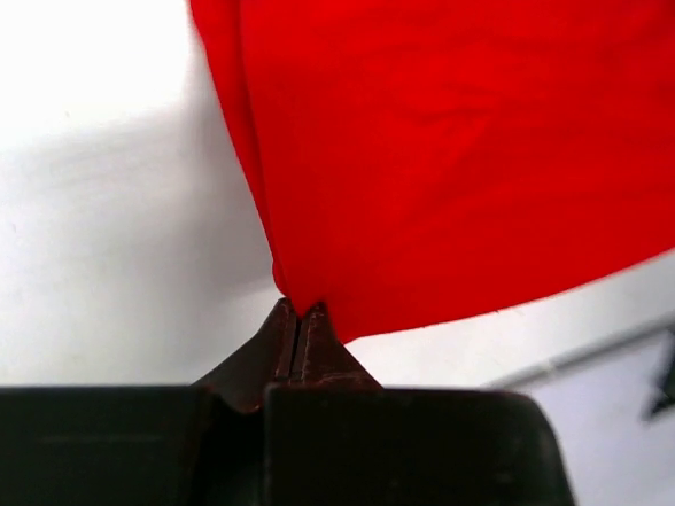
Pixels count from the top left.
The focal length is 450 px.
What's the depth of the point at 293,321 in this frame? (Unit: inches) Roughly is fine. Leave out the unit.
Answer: 5
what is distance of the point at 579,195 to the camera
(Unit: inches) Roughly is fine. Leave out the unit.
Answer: 10
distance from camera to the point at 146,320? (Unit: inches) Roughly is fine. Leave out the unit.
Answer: 9
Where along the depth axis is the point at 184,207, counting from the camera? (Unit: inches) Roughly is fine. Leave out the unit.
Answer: 9
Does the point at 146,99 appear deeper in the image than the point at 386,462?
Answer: Yes.
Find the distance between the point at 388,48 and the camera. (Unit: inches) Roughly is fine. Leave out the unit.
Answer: 7
